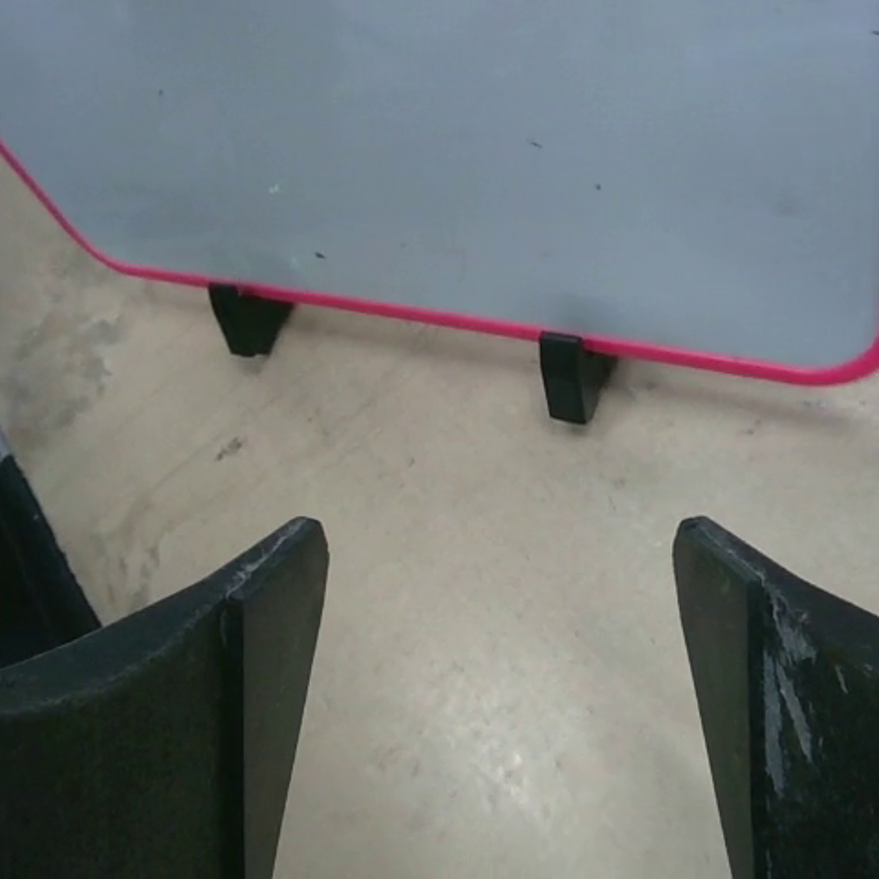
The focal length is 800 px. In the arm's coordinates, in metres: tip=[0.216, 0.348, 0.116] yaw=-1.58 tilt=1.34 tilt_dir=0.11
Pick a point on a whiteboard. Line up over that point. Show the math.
Whiteboard: pixel (616, 173)
Going straight down, the gripper lands at: (654, 686)
Offset right in the picture ≈ 0.028 m (as if seen from straight overhead; perspective puts the point's pixel left of the landing spot)
Offset up in the picture ≈ 0.101 m
Picture right, in the arm's axes = (cos(yaw), sin(yaw)) = (cos(-1.58), sin(-1.58)) = (-0.009, -1.000)
Picture up, in the arm's axes = (-sin(yaw), cos(yaw)) = (1.000, -0.009)
Move = offset right × picture right + offset up × picture up = 0.028 × (-0.009, -1.000) + 0.101 × (1.000, -0.009) = (0.101, -0.029) m
Goal = tip + move = (0.216, 0.348) + (0.101, -0.029) = (0.317, 0.319) m
Length of the move = √(0.101² + (-0.029)²) = 0.105 m
Already lined up (within 0.02 m)? 0.105 ≥ 0.02, so no
